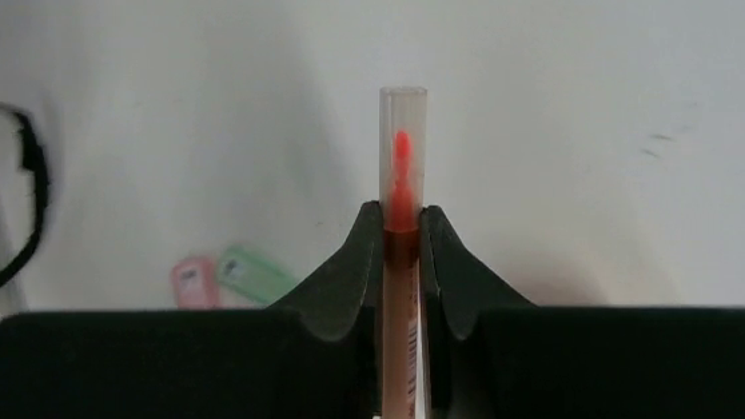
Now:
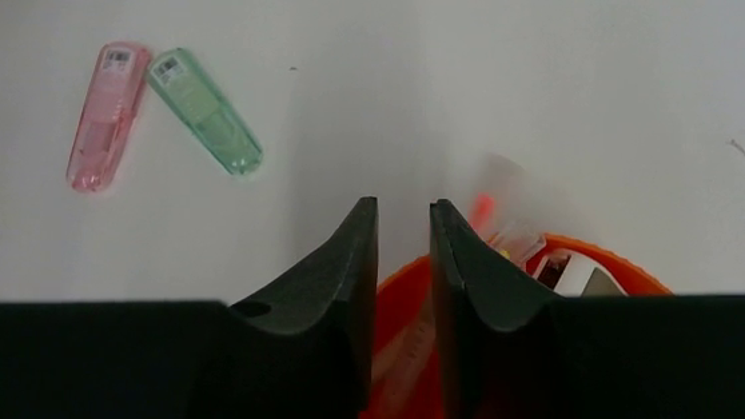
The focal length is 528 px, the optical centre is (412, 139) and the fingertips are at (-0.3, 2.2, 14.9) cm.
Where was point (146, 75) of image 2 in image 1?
[216, 280]
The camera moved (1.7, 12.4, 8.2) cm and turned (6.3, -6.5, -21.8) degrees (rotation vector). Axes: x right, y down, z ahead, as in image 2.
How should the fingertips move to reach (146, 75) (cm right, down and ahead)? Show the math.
In image 1: (216, 280)
Lens distortion: small
With the camera's turn undone = (216, 280) rotated by (-6.3, 6.5, 21.8) degrees = (228, 264)
Shift in y = 264 - 75 = 189 px
Pixels from centre = 264 - 139 = 125 px
Depth = (focal length * move down - pixels from centre * move ahead) / shift = (528 * 12.4 - 125 * 8.2) / 189 = (6547.2 - 1025) / 189 = 5522.2 / 189 = 29.2 cm
Right of the camera ~ -14.9 cm
Down from the camera ~ -3.6 cm
Offset = (right, down, depth) - fingertips = (-14.9, -3.6, 29.2) - (-0.3, 2.2, 14.9) = (-14.6, -5.8, 14.3) cm
Between the fingers? no
